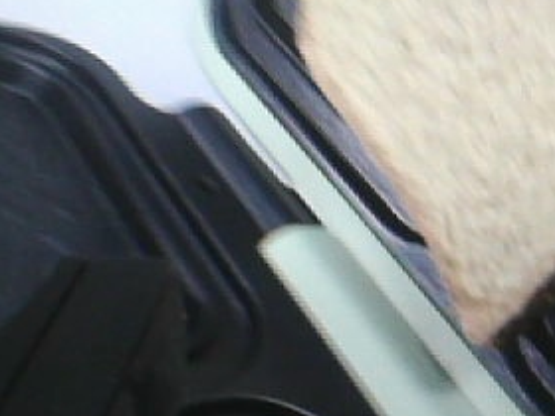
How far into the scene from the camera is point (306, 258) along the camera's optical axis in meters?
0.231

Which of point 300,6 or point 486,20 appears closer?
point 486,20

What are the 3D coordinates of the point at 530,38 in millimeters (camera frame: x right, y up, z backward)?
(52, 35, -193)

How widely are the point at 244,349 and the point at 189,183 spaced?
52mm

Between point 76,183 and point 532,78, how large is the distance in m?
0.108

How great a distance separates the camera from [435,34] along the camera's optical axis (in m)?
0.211

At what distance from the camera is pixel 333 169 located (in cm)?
24.3

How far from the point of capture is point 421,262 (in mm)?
223

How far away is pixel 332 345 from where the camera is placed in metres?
0.215

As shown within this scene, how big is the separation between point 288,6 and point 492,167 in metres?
0.083

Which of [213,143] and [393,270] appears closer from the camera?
[393,270]

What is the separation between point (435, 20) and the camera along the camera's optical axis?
212 millimetres

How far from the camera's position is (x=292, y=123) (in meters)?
0.256

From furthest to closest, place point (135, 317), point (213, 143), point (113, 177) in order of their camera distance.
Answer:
point (213, 143) → point (113, 177) → point (135, 317)

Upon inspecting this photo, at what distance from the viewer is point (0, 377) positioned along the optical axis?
0.300ft

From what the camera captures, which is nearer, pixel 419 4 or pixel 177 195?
pixel 419 4

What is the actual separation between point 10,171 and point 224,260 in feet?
0.169

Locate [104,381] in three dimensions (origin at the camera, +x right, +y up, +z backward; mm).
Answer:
(-15, -15, -91)

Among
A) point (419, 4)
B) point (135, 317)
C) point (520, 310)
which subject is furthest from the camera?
point (419, 4)

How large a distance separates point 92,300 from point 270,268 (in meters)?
0.128

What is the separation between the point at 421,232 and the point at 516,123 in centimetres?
4.1

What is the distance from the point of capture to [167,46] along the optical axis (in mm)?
385

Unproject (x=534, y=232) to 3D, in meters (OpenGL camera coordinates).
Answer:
(0.050, -0.005, -0.187)
